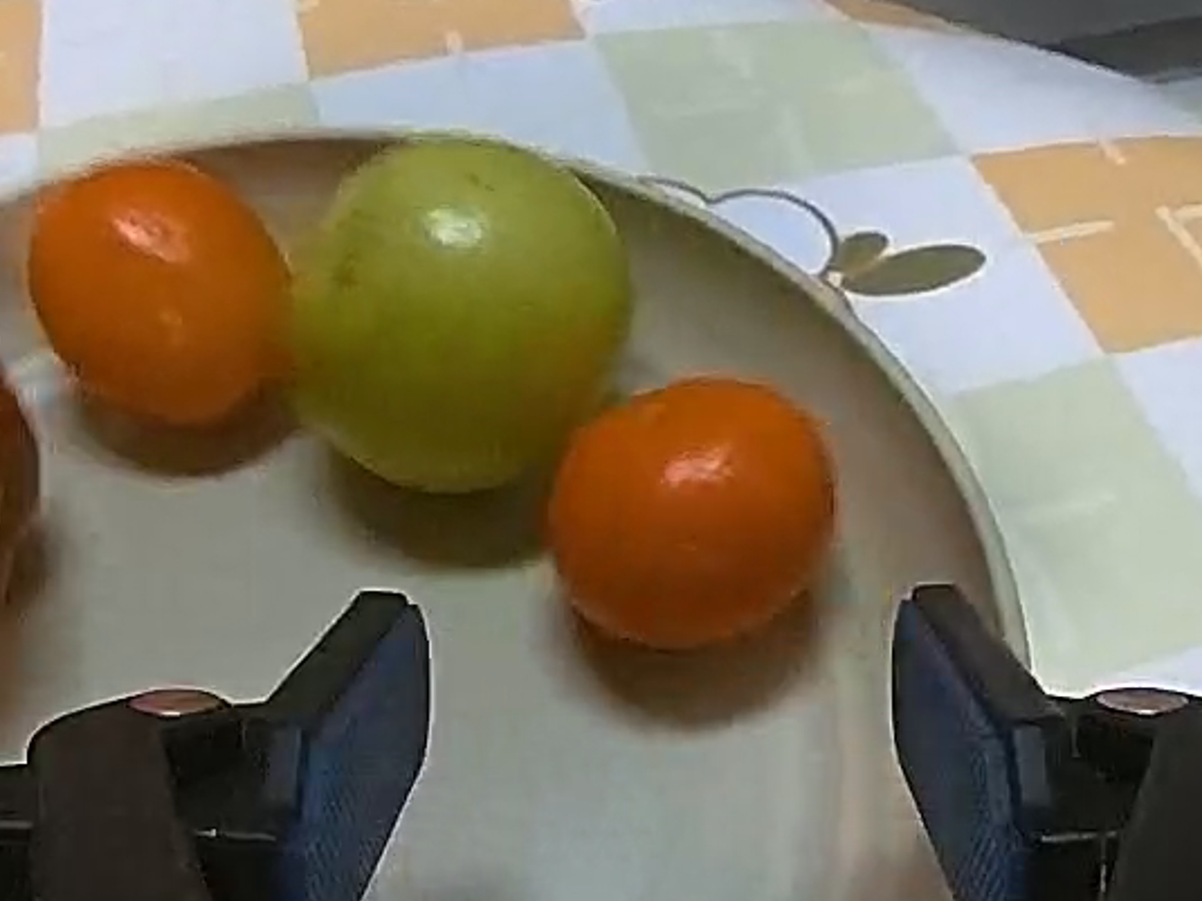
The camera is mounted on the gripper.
1. I'm about to grab the orange @ column 693, row 504. How wide is it? Measure in cm.
3.5 centimetres
2. Camera distance of the green fruit @ column 457, row 290? Measure in cm.
20.9 centimetres
3. Measure the width of the green fruit @ column 457, row 290 from the image. Measure in cm.
4.4 centimetres
